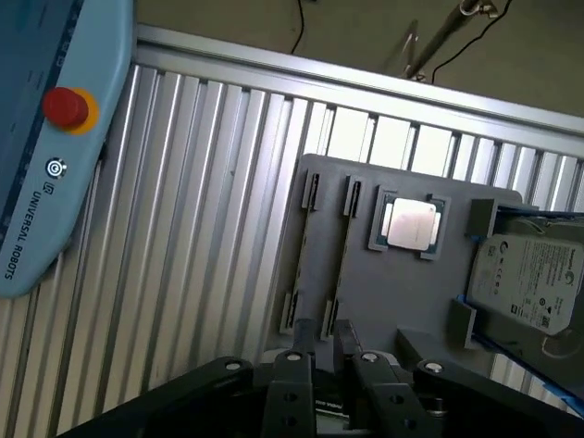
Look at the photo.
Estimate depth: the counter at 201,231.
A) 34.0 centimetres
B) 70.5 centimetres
A) 34.0 centimetres

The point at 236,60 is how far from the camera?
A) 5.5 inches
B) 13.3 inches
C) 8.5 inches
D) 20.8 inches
B) 13.3 inches

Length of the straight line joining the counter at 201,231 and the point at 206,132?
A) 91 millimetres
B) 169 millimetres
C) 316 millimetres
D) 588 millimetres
A) 91 millimetres

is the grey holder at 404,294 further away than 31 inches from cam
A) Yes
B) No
B) No

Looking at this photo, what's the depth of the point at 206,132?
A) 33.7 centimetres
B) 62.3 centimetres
A) 33.7 centimetres

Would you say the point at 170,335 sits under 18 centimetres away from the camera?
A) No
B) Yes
A) No

